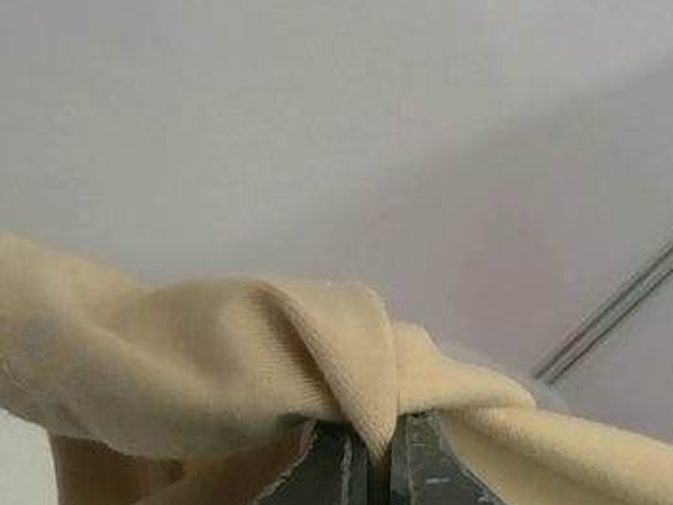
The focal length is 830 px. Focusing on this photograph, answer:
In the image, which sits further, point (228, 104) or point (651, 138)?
point (651, 138)

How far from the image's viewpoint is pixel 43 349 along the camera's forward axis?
13.5cm

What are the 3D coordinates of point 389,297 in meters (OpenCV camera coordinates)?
(0.066, 0.056, 1.022)

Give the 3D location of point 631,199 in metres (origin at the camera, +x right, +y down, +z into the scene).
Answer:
(0.373, -0.066, 1.025)

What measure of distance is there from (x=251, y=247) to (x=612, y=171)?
442mm

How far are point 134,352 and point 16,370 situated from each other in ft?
0.069

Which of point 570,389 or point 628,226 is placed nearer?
point 628,226

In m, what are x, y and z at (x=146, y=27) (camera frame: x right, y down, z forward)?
(-0.163, -0.193, 0.743)

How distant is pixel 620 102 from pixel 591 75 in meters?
0.059

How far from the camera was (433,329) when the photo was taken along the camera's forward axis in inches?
42.49

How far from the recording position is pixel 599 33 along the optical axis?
0.861 m

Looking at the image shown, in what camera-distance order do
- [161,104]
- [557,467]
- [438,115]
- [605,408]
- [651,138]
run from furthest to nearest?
[605,408]
[651,138]
[438,115]
[161,104]
[557,467]

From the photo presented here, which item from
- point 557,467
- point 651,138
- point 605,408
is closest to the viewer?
point 557,467

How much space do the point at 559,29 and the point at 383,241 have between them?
0.983ft

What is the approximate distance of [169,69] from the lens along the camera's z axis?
0.770m

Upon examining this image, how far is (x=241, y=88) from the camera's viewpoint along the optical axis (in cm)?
80.0

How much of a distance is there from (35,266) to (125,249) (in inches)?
29.75

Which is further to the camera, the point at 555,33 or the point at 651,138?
the point at 651,138

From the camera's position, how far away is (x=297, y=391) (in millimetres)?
123

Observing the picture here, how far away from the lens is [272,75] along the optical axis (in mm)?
798

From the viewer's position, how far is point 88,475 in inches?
6.03

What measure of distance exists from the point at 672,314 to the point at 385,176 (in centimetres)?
46.2

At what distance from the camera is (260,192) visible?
2.883ft
